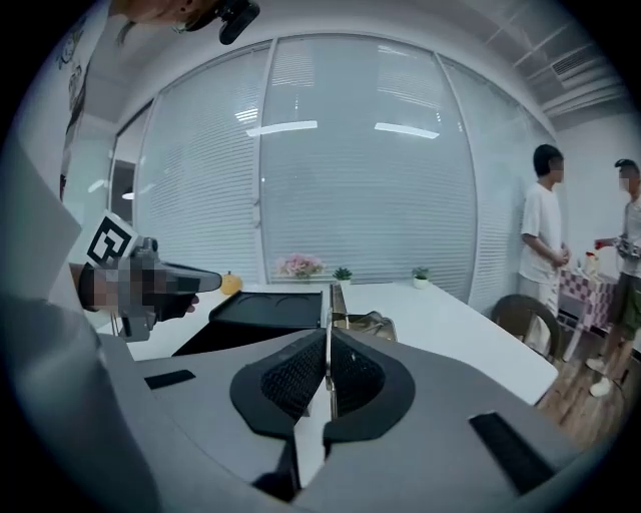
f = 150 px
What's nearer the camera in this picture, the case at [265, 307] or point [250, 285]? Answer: The case at [265, 307].
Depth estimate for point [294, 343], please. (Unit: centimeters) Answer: Around 8.6 centimeters.
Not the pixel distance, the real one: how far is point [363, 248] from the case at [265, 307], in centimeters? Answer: Around 45.9 centimeters.
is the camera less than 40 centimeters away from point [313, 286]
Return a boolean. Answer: False
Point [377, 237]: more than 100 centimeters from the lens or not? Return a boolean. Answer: False
